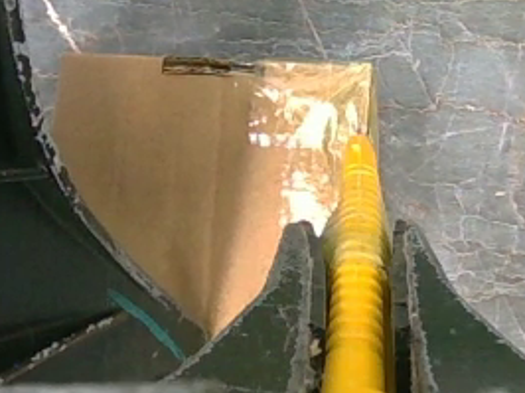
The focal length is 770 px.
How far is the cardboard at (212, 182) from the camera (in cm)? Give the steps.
Real size ~ 7.6 cm
Opposite edges: (207, 332), (217, 62)
Size in the image = sqrt((217 - 207)**2 + (332 - 62)**2) = 270 px
Depth = focal length * real size / size in the image = 770 * 7.6 / 270 = 21.7 cm
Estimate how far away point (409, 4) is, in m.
0.275
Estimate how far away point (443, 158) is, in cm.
26.5
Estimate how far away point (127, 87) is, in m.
0.221
